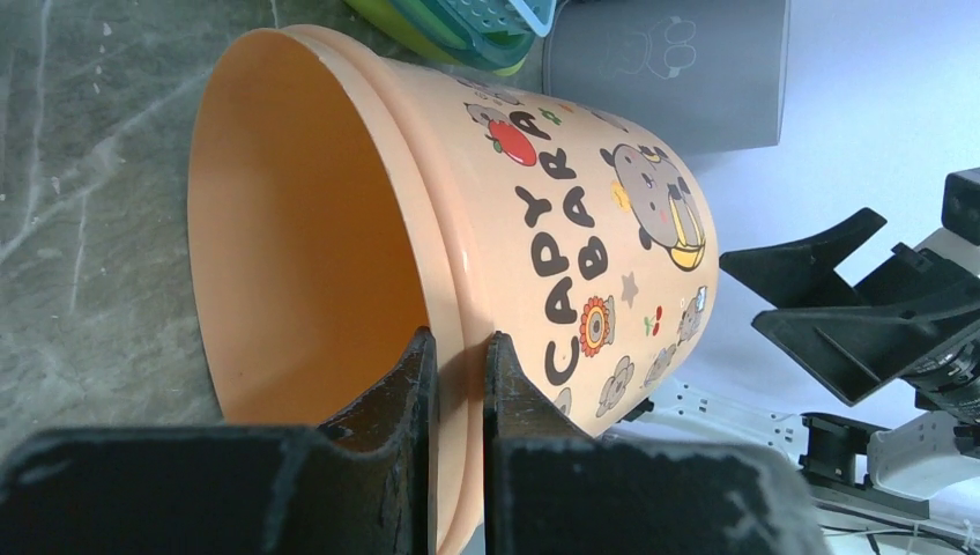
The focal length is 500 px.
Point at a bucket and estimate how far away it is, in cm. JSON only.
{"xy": [416, 197], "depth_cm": 13.1}
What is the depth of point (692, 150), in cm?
65.1
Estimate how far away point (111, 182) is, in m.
0.25
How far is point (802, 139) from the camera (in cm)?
72.5
